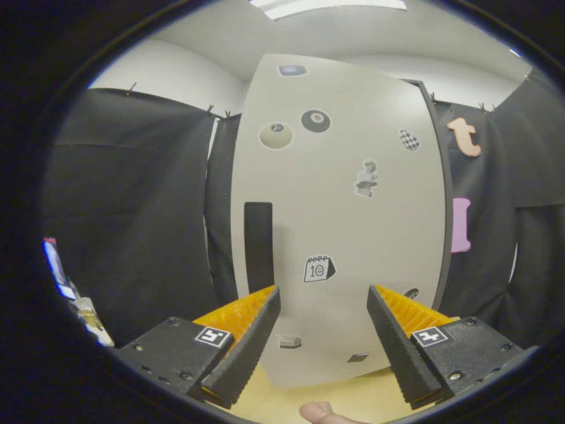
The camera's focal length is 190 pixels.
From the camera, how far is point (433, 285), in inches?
10.1 inches
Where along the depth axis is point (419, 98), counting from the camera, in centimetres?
26.8 centimetres
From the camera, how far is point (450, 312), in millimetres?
599 millimetres
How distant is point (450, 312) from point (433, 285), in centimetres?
83.6 centimetres
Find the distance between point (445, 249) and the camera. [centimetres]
25.6 centimetres
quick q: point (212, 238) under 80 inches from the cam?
yes
